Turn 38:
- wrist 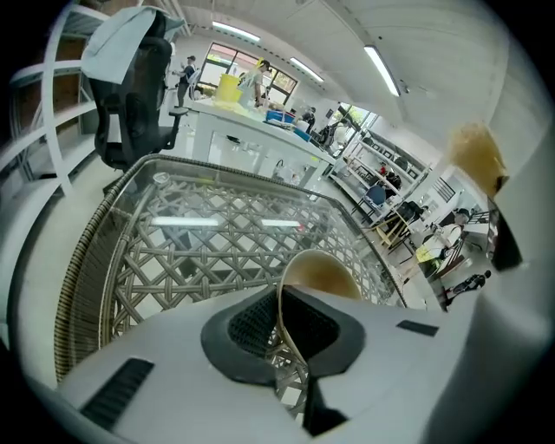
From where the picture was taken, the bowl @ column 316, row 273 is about 14.6 cm away.
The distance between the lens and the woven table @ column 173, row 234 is 14.7 cm.
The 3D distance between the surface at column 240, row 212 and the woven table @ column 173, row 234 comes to 11.6 cm.
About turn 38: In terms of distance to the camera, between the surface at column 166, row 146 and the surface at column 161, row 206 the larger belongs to the surface at column 166, row 146.
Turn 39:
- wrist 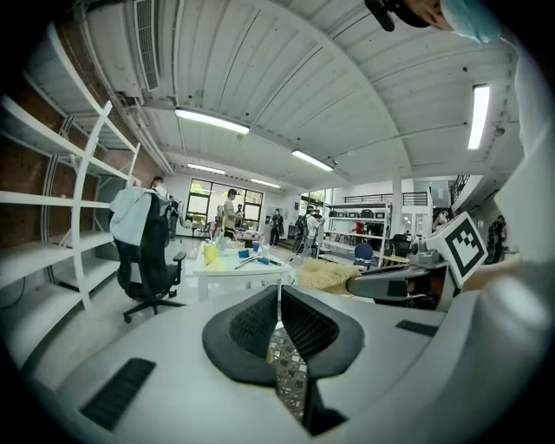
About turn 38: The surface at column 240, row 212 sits 23.2 cm from the camera.
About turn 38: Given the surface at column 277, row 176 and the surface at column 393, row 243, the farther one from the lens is the surface at column 393, row 243.
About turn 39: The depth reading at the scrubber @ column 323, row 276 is 16.5 cm.
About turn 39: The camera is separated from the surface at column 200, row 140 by 269.1 cm.
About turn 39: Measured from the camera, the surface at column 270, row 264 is 87.0 cm away.
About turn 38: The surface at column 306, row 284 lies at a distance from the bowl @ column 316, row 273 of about 1.7 cm.
